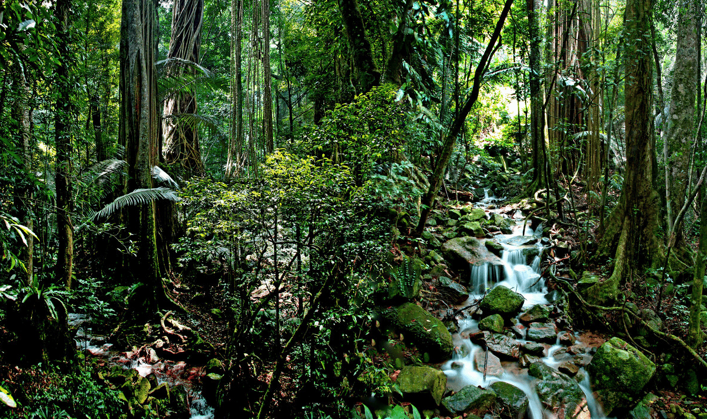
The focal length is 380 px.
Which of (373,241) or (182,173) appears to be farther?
(182,173)

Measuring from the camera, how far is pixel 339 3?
6.55 meters

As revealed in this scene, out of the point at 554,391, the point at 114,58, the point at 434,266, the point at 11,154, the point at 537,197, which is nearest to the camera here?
the point at 11,154

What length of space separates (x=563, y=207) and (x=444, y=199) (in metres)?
3.03

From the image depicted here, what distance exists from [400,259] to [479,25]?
5.76 metres

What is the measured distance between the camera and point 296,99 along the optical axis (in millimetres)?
15453

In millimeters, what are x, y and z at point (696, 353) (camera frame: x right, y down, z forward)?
(4093, 1718, 4570)

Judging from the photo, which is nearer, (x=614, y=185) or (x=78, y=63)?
(x=78, y=63)

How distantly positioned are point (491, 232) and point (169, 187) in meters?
6.79

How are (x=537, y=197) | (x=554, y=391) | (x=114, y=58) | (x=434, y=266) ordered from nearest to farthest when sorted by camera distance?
(x=554, y=391) → (x=434, y=266) → (x=114, y=58) → (x=537, y=197)

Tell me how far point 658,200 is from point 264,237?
5982 mm

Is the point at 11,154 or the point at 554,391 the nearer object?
the point at 11,154

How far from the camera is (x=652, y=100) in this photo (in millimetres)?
5930

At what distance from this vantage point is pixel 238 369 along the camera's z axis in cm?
374

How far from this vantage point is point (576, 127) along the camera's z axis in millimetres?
10531

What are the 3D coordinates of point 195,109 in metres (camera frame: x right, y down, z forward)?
(-3.67, -2.33, 8.92)

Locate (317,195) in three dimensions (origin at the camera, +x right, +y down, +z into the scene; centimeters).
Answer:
(-34, -13, 363)

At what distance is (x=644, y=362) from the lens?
178 inches

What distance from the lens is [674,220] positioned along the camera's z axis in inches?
240

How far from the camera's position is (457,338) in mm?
5738

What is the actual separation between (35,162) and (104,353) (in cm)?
222

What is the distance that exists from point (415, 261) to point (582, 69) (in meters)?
5.70

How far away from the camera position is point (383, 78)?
6359mm
